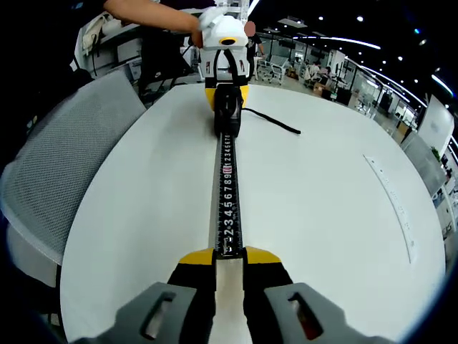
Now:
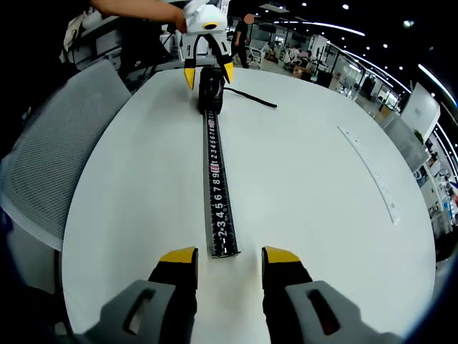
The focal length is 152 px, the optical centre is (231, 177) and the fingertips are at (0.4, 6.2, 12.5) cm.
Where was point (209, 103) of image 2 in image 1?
[226, 125]
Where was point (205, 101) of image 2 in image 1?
[220, 123]
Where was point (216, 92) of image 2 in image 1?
[233, 111]
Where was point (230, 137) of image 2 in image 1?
[246, 159]
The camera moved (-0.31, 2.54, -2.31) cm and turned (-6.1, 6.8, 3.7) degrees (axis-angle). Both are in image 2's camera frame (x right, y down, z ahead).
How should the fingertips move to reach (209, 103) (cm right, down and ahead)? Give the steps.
In image 1: (226, 125)
Lens distortion: small
Corrected for the turn = (226, 125) rotated by (6.1, -6.8, -3.7) degrees = (203, 106)
Parallax in x = 203 - 209 = -6 px, too small to triangulate
Depth ≈ 25.3 cm
Right of the camera ≈ -4.0 cm
Down from the camera ≈ -13.5 cm
Offset = (right, down, depth) - fingertips = (-4.0, -13.5, 25.3) - (0.4, 6.2, 12.5) = (-4.4, -19.7, 12.8) cm
Would closing now pinch that exact spot? no
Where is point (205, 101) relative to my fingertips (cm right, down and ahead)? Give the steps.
In image 1: (220, 123)
Lens distortion: small
Corrected for the turn = (220, 123) rotated by (6.1, -6.8, -3.7) degrees = (196, 104)
Parallax in x = 196 - 205 = -9 px, too small to triangulate
Depth ≈ 25.2 cm
Right of the camera ≈ -4.8 cm
Down from the camera ≈ -13.9 cm
Offset = (right, down, depth) - fingertips = (-4.8, -13.9, 25.2) - (0.4, 6.2, 12.5) = (-5.2, -20.1, 12.7) cm
Would closing now pinch that exact spot? no
